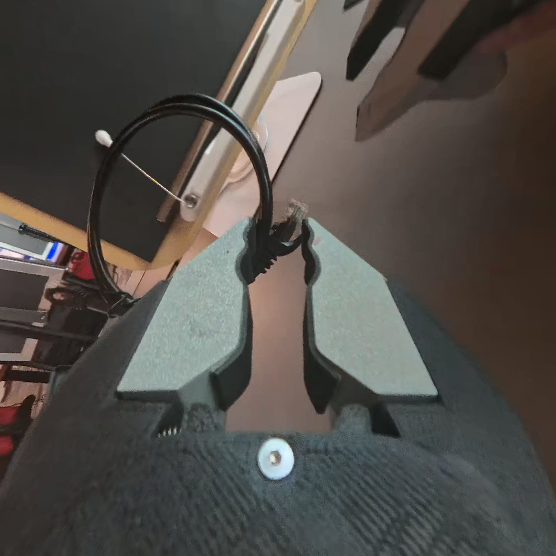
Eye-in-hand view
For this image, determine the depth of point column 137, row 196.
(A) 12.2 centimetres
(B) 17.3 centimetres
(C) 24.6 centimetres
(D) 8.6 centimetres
C
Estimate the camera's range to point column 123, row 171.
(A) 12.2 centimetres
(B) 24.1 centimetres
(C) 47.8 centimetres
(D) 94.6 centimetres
B
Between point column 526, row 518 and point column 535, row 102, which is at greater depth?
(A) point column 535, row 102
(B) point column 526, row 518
A
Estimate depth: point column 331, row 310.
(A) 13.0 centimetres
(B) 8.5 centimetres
B
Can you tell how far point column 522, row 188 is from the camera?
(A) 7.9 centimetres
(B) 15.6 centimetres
B
